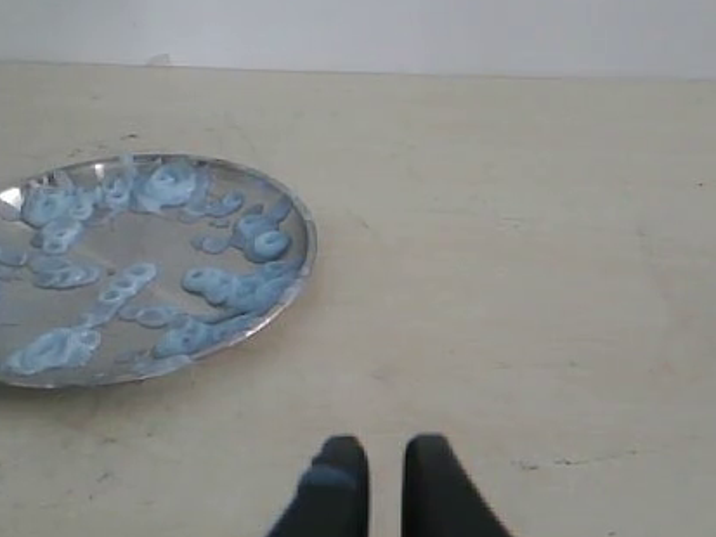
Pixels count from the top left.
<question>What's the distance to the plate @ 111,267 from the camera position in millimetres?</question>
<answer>457 mm</answer>
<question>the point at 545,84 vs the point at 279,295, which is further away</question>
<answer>the point at 545,84</answer>
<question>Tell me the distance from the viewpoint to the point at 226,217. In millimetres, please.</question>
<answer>491 mm</answer>
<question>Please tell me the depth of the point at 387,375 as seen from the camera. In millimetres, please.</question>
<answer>387 mm</answer>
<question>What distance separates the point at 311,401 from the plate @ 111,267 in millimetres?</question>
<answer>148 mm</answer>
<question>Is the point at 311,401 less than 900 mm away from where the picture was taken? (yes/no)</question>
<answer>yes</answer>
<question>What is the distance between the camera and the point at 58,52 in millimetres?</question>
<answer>675 mm</answer>
